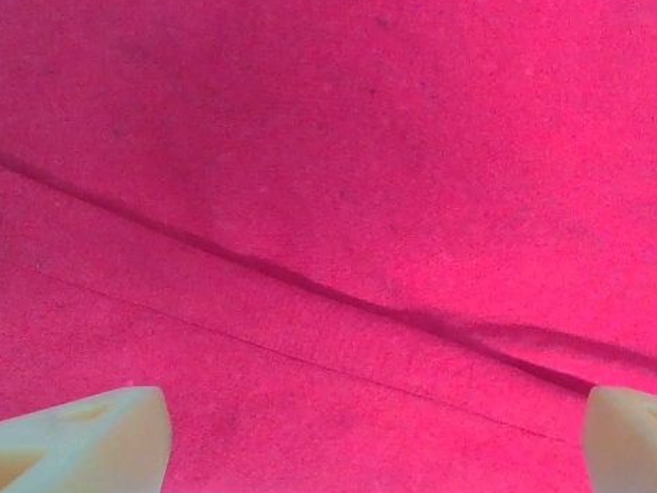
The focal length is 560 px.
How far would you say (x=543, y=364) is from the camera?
0.192 meters

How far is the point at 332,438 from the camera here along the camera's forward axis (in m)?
0.177

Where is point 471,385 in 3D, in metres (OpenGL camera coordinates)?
(0.047, -0.046, -0.186)

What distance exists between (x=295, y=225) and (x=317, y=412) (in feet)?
0.188

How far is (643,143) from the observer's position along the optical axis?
0.646 feet

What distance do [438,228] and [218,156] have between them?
72mm

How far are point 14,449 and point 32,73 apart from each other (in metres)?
0.111

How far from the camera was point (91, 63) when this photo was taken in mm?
154

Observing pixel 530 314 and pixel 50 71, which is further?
pixel 530 314

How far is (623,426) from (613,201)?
13.6cm

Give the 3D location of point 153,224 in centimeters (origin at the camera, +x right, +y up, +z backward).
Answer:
(-4.9, 0.6, -16.1)

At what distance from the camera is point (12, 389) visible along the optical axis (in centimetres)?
15.6

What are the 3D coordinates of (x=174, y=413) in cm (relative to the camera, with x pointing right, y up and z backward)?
(-4.4, -4.7, -16.6)

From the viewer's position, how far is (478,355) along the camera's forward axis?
7.30 inches

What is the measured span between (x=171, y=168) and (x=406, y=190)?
71mm

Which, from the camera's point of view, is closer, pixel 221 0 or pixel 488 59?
pixel 221 0

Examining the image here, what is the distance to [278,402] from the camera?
172 mm

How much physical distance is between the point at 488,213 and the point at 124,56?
4.76 inches

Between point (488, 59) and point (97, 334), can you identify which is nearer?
point (97, 334)

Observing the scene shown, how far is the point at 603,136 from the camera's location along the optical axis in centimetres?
19.2

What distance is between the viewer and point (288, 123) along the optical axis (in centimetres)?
16.4
